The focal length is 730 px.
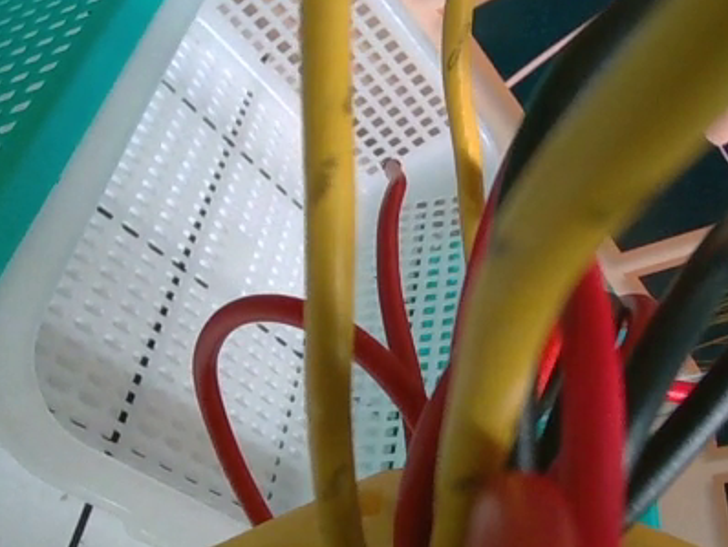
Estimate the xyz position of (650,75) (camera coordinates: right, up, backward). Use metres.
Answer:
(0.017, 0.012, -0.042)

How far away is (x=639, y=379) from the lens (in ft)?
0.217

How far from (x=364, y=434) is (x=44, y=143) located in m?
0.264

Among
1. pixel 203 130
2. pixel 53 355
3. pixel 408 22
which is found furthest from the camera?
pixel 408 22

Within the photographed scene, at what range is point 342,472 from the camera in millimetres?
64

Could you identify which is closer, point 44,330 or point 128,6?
point 128,6

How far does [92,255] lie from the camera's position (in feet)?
1.148

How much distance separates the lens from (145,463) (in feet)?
1.119

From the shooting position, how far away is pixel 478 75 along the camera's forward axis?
55.8 cm

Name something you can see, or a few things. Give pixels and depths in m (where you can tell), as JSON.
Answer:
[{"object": "white basket", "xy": [180, 225], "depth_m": 0.399}, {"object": "cables", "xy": [589, 282]}]

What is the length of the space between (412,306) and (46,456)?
297 millimetres

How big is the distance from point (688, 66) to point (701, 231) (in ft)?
2.243

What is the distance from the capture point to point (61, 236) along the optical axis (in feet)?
0.734

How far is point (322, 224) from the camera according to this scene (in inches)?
2.40

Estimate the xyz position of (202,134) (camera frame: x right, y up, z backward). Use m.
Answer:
(-0.094, 0.082, -0.431)

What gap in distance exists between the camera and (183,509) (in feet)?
0.757

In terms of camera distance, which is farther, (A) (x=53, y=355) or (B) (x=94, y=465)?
(A) (x=53, y=355)

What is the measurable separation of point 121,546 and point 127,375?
0.074 meters
